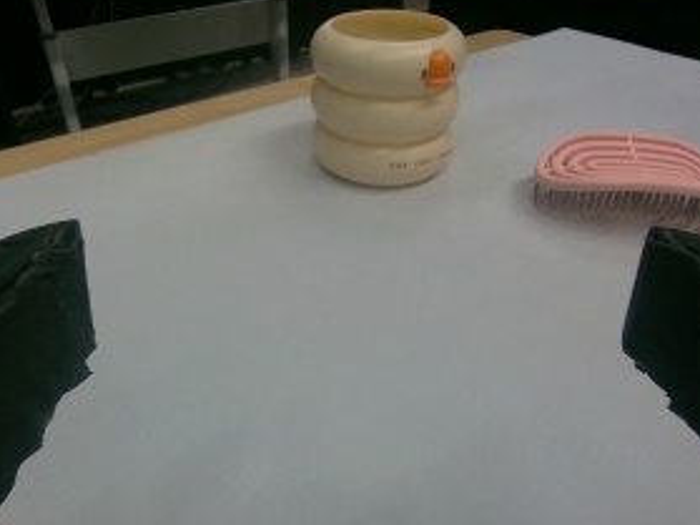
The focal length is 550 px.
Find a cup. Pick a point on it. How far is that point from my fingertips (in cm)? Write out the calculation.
Where the fingertips would meet: at (352, 260), depth ≈ 11.4 cm
Cup: at (385, 96), depth ≈ 33.8 cm
Forward = object depth − fingertip depth = 33.8 − 11.4 = 22.4 cm
Right of the fingertips ≈ 3.9 cm
Down from the fingertips ≈ -8.7 cm
Straight-line distance = √(forward² + right² + down²) = √(22.4² + 3.9² + (-8.7)²) = 24.3 cm
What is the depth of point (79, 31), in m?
1.580
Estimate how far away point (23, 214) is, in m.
0.361
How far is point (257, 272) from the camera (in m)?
0.307
